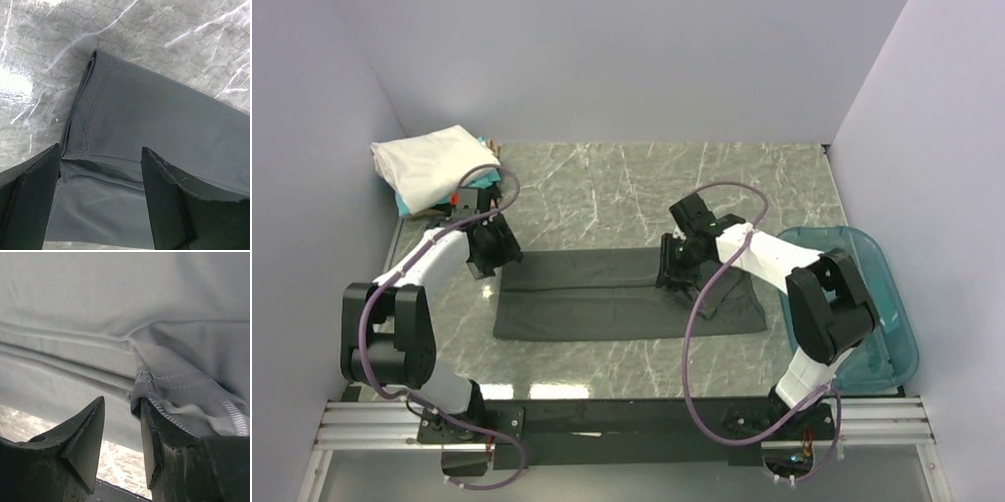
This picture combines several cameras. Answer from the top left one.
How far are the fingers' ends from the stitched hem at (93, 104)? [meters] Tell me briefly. Measured at the fingertips, my distance to the stitched hem at (93, 104) is 0.048m.
